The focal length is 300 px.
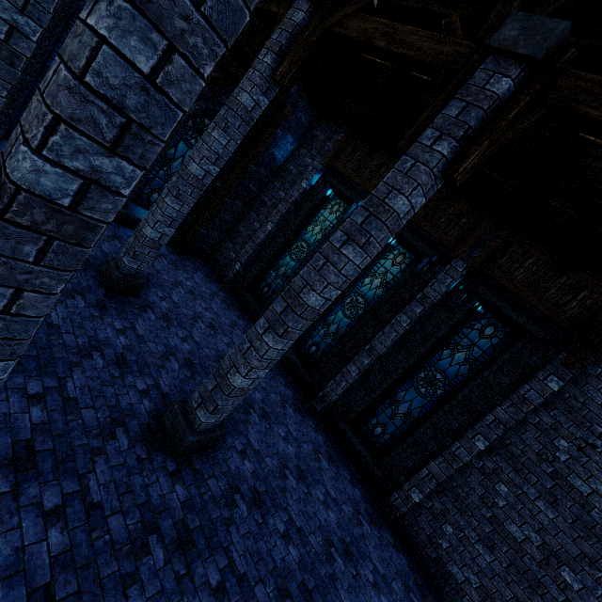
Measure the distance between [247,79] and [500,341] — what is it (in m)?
7.95

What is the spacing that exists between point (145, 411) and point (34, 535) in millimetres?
2024

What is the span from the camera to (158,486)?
13.6ft

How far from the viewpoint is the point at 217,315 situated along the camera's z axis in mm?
9414

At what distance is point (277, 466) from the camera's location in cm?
606

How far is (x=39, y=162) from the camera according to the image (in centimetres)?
149

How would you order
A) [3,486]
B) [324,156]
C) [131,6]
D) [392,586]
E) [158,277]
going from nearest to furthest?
[131,6], [3,486], [392,586], [158,277], [324,156]

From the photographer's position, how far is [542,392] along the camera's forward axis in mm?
6273

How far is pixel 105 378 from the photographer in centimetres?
488

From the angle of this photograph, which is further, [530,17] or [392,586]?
[392,586]

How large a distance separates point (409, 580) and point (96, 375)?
7249mm

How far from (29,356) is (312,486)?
5.54 meters

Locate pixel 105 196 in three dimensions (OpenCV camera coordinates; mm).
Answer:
(-1132, -608, 1746)

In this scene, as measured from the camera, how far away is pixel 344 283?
4.20 m

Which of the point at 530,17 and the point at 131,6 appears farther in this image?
the point at 530,17

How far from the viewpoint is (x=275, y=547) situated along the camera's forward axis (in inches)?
183

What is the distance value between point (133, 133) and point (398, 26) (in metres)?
4.85

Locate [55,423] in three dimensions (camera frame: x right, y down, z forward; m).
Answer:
(-3.14, 1.57, 3.85)

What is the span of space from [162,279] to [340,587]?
8011 mm

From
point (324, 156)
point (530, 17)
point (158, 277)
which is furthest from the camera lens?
point (324, 156)

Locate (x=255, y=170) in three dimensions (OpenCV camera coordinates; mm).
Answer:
(-1679, -4795, 11078)

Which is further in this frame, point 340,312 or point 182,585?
point 340,312

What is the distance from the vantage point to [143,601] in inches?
123
